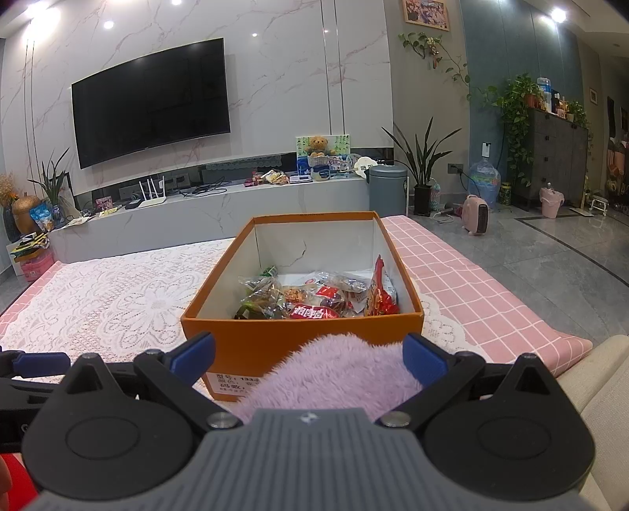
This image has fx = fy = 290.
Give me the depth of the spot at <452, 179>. about 2.18 metres
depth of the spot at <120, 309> about 0.47 metres
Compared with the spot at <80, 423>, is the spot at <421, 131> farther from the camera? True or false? true
